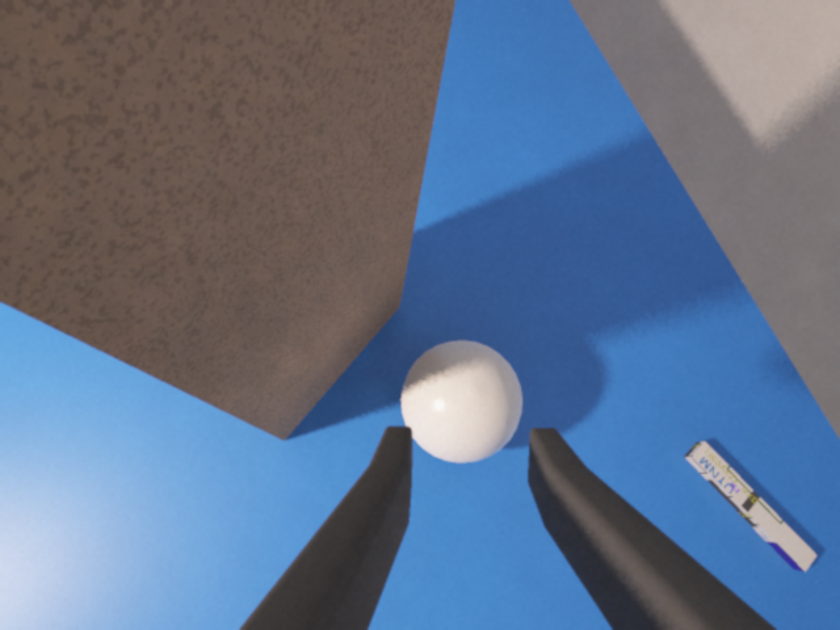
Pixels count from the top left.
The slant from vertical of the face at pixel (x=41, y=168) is 0 deg.
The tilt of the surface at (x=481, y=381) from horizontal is 11 deg.
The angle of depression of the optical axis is 71 deg.
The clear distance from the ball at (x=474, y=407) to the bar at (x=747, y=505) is 10.1 cm.
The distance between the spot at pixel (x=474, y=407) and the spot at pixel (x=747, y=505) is 16.3 cm.
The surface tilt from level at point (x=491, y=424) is 35 deg.
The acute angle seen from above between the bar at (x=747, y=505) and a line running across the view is 48 deg.
